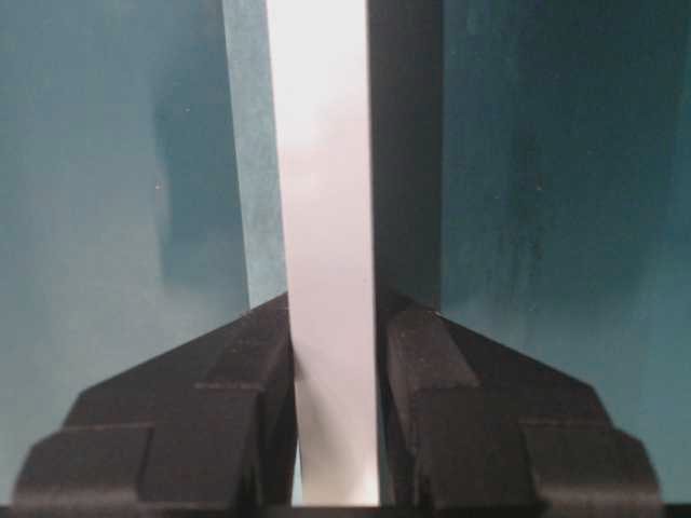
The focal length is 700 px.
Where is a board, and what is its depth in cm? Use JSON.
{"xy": [325, 162], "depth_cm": 11.0}
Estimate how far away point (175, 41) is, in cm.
15.2
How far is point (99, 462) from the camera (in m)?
0.075
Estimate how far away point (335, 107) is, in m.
0.107
